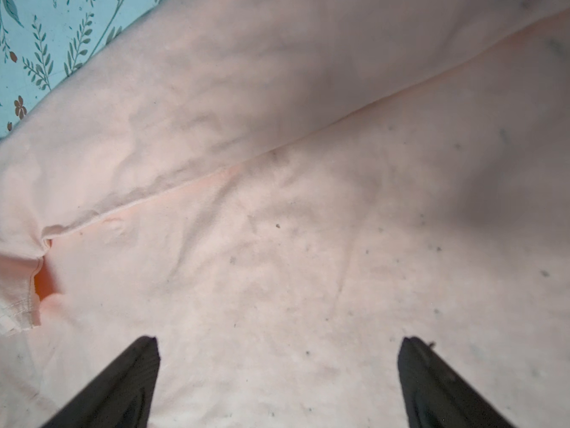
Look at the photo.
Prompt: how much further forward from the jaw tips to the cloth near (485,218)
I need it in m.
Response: 0.040 m

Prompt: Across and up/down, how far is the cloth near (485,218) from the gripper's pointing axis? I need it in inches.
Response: right by 3.5 in / up by 0.9 in

